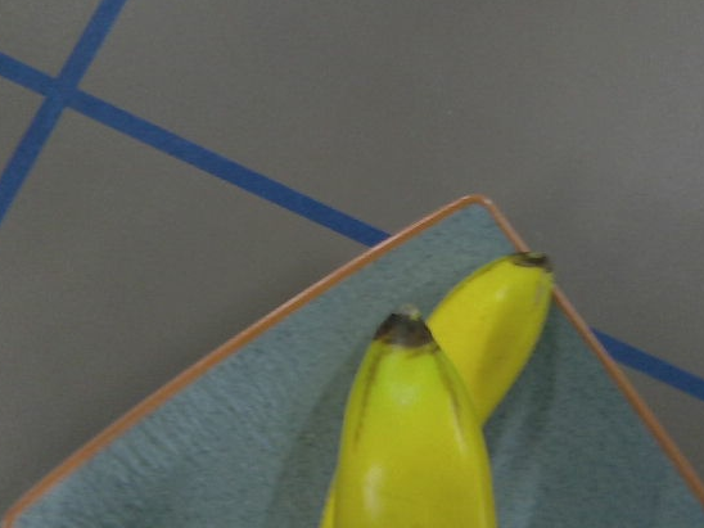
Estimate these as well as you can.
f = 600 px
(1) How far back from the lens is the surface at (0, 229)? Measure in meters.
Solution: Roughly 0.275m
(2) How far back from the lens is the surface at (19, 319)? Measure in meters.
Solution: Roughly 0.272m
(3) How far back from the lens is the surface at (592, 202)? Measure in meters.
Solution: Roughly 0.300m
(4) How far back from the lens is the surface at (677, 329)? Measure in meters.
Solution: Roughly 0.295m
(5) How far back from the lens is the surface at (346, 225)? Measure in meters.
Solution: Roughly 0.288m
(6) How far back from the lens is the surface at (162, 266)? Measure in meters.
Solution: Roughly 0.279m
